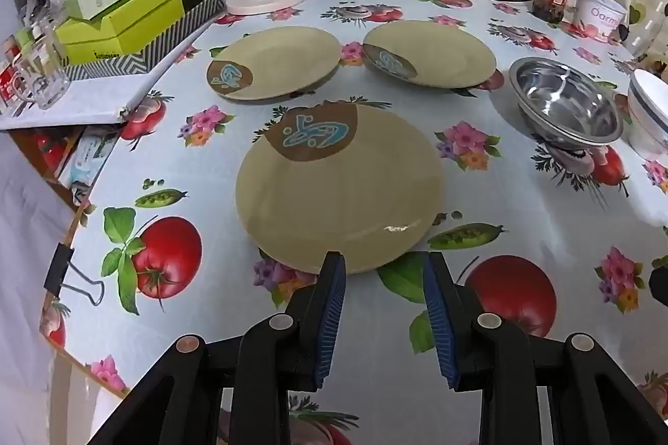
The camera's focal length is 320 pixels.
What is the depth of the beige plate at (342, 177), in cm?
22.9
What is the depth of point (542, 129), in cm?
25.2
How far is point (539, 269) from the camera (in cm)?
19.4
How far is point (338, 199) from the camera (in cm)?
22.0
